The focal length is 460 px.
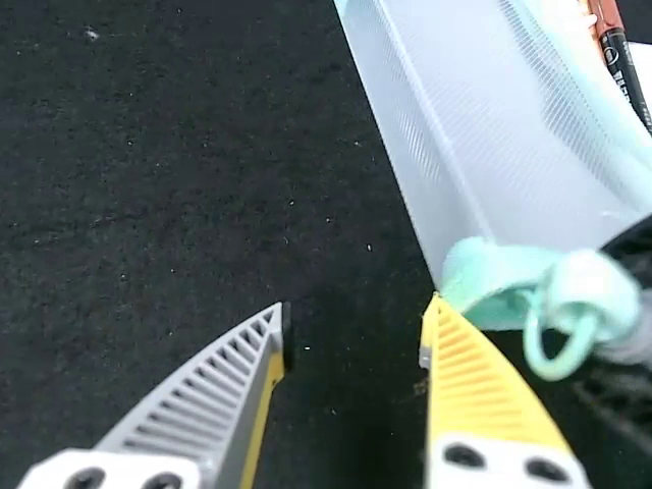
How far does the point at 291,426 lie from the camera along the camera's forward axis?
161mm

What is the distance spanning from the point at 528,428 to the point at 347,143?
6.09 inches

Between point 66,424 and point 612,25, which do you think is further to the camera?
point 612,25

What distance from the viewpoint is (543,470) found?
74mm

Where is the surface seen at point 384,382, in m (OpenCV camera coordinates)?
(0.025, 0.053, 0.170)

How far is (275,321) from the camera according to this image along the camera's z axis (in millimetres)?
117

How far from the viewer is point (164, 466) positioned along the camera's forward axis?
0.226 ft

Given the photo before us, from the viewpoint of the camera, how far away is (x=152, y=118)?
21.1 cm

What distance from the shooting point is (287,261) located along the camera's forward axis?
0.613 feet

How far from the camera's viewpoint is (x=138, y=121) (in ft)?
0.689

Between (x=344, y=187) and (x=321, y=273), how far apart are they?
0.138ft

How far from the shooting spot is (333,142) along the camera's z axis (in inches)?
8.42

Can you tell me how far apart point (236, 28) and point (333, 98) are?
65 millimetres

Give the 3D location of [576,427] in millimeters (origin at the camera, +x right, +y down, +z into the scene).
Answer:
(95, 68, 168)

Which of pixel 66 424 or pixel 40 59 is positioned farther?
pixel 40 59

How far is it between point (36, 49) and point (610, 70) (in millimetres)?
289

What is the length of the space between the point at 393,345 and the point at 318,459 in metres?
0.048

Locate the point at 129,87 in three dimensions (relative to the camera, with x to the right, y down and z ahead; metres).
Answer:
(-0.087, -0.071, 0.218)

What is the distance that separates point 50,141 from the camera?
0.202 m

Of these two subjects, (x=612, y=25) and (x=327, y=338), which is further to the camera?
(x=612, y=25)

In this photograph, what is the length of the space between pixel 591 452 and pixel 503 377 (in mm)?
102
